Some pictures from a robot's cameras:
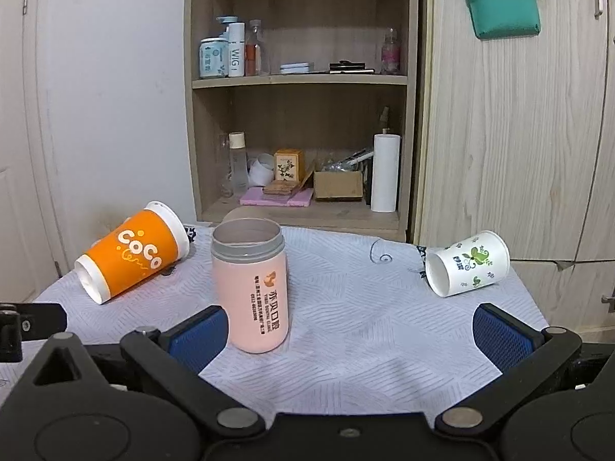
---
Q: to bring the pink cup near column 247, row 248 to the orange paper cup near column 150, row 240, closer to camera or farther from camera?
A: farther
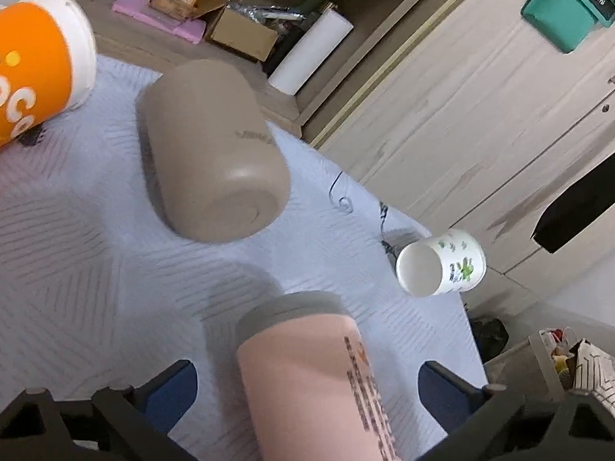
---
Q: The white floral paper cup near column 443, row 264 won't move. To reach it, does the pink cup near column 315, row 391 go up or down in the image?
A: up
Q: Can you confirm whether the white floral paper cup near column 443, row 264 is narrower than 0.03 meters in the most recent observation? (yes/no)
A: no
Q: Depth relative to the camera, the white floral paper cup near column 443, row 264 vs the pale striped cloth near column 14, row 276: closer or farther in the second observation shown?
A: farther
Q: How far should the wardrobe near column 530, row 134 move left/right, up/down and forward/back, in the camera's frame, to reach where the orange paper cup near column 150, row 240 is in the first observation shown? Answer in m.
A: left 0.594 meters, down 0.194 meters, back 0.267 meters
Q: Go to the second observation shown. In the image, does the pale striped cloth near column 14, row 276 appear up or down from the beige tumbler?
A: down
